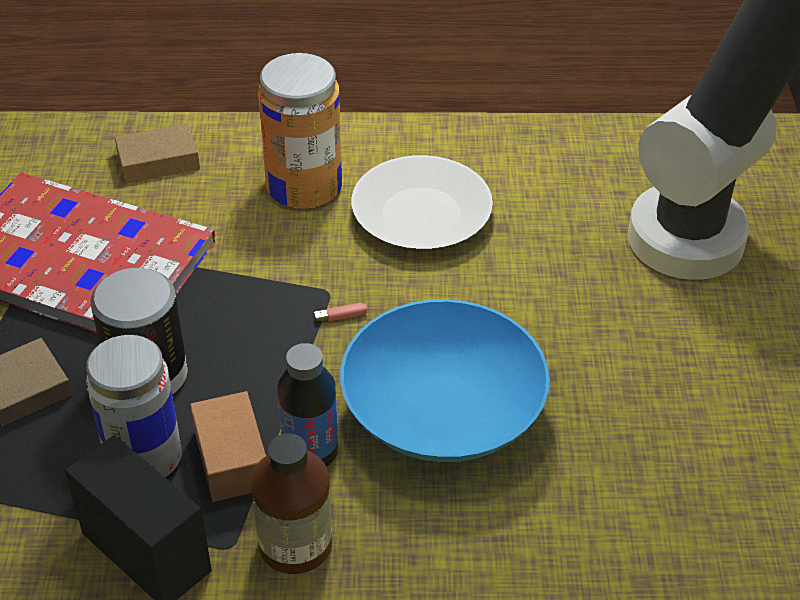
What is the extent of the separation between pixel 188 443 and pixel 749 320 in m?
0.555

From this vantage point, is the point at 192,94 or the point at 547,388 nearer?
the point at 547,388

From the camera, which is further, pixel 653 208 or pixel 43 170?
pixel 43 170

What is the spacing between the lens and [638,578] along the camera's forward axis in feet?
3.615

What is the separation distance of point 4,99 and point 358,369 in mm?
1809

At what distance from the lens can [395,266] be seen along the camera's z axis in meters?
1.360

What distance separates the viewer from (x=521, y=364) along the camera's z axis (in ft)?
4.038

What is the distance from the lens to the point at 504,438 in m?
1.178

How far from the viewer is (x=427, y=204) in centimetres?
142.1

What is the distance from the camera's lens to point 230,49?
9.547ft

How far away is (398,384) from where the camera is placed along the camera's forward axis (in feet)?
4.074

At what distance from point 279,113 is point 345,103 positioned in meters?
1.467

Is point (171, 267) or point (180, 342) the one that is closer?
point (180, 342)

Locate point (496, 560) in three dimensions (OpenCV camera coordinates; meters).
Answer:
(0.080, 0.217, 1.113)

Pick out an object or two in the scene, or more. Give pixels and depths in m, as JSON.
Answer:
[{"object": "plate", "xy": [422, 201], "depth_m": 1.424}, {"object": "book", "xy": [84, 246], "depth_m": 1.350}]

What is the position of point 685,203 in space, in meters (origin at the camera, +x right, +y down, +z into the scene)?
(0.275, -0.093, 1.287)

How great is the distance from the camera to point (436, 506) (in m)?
1.151

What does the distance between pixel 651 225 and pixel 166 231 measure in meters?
0.494
